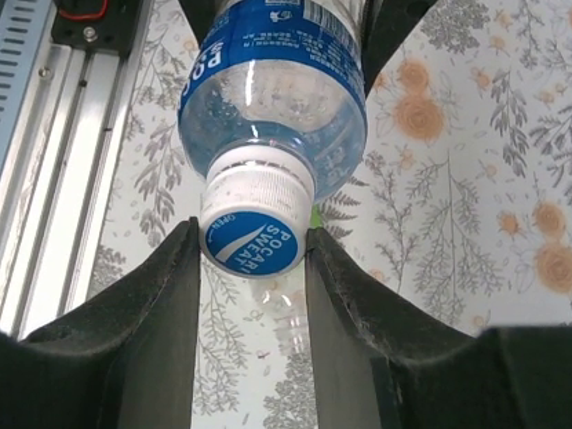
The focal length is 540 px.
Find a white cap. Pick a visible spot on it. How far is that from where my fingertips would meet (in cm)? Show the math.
Where the fingertips would meet: at (255, 238), depth ≈ 14.9 cm
White cap: at (257, 199), depth ≈ 13.7 cm
Ahead = object depth − fingertip depth = 13.7 − 14.9 = -1.2 cm
Right of the fingertips ≈ 0.1 cm
Down from the fingertips ≈ -1.1 cm
Straight-line distance = √(ahead² + right² + down²) = √((-1.2)² + 0.1² + (-1.1)²) = 1.6 cm
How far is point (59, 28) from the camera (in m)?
0.473
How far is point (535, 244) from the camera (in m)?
0.460
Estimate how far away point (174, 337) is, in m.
0.100
